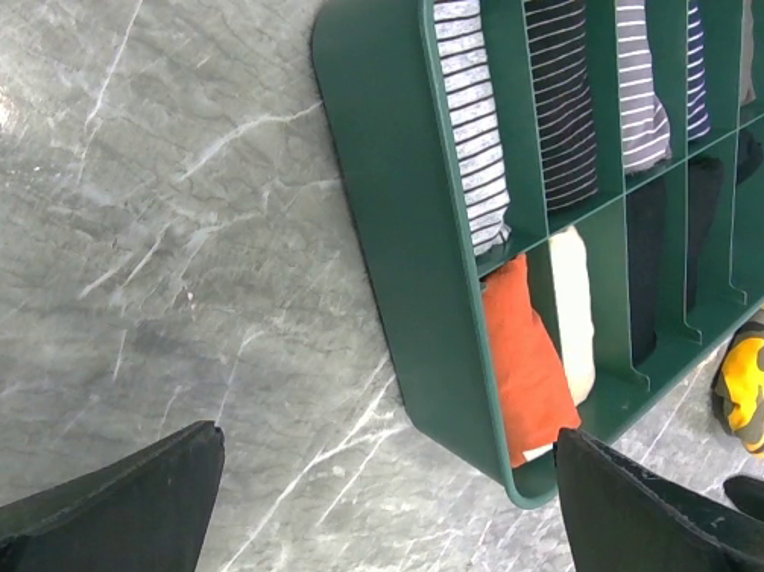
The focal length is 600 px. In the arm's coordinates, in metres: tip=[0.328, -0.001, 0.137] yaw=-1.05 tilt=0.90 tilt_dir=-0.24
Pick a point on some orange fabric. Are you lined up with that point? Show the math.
Orange fabric: pixel (532, 387)
Where the gripper would land if lowered straight down: (194, 343)
Gap right in the image ≈ 0.122 m
Gap up in the image ≈ -0.024 m
Image right, in the arm's axes = (cos(yaw), sin(yaw)) = (cos(-1.05), sin(-1.05)) = (0.498, -0.867)
Image up, in the arm's axes = (-sin(yaw), cos(yaw)) = (0.867, 0.498)
Move = gap right * image right + gap up * image up = 0.122 * (0.498, -0.867) + (-0.024) * (0.867, 0.498) = (0.040, -0.118) m
New position = tip + move = (0.328, -0.001) + (0.040, -0.118) = (0.368, -0.119) m
Distance to move = sqrt(0.040^2 + (-0.118)^2) = 0.125 m
Lined up (within 0.02 m)? 0.125 >= 0.02, so no
